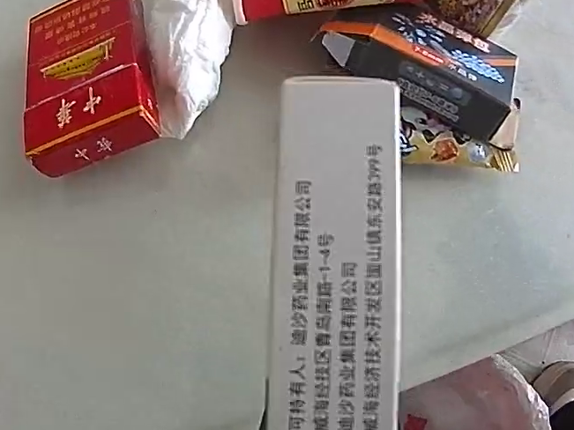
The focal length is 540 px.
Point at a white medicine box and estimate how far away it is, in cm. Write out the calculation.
Pixel: (336, 299)
Edges: (270, 330), (400, 335)
Apparent size = √((400 − 270)² + (335 − 330)²) = 130 px
Actual size ≈ 1.9 cm
Depth = focal length × actual size / apparent size = 540 × 1.9 / 130 = 7.9 cm
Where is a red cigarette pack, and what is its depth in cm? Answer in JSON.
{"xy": [90, 74], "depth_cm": 19.8}
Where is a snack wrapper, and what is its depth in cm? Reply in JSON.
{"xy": [450, 151], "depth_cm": 23.6}
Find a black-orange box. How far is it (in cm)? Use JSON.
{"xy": [424, 67], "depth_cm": 21.7}
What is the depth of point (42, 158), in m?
0.195
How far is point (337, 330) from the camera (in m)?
0.080
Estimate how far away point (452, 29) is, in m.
0.238
